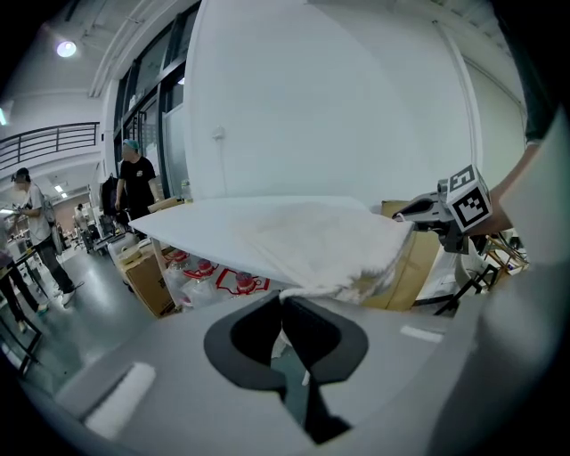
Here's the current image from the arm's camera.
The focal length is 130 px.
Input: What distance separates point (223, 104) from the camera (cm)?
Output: 77 centimetres
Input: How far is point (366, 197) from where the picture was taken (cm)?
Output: 75 centimetres
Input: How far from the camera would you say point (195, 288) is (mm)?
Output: 553 millimetres
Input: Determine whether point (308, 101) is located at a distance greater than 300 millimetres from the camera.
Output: yes
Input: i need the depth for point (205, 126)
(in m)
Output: 0.86 metres
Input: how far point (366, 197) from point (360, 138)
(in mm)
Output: 358 millimetres
